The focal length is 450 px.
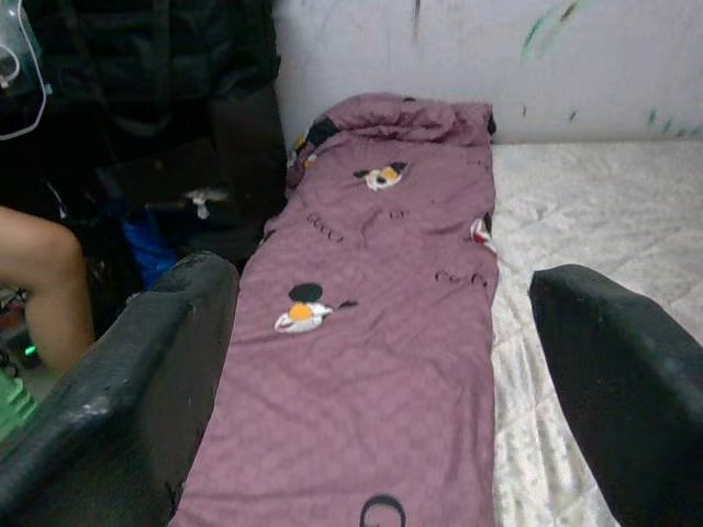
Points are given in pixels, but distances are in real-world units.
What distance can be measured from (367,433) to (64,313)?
0.726m

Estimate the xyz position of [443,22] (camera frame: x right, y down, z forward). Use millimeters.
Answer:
(228, -594, 1120)

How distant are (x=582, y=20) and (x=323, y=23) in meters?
0.634

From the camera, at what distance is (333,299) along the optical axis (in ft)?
2.332

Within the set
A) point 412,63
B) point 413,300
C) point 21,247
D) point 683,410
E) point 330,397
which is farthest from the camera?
point 412,63

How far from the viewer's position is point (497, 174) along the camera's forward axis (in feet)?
3.524

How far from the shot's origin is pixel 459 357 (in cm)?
57.9

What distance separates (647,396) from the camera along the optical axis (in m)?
0.065

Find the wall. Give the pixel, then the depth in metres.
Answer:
(439,55), 1.161 metres

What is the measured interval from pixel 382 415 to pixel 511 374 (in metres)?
0.182

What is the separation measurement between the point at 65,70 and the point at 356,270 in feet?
2.395

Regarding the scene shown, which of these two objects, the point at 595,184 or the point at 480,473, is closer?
the point at 480,473

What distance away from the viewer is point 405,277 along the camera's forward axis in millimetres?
734

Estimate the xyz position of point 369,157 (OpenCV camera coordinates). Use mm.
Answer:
(44, -258, 1134)

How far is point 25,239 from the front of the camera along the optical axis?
0.833 meters

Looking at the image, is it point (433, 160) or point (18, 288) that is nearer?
point (18, 288)

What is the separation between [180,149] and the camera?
3.349 ft

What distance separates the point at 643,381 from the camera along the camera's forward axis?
0.214 ft
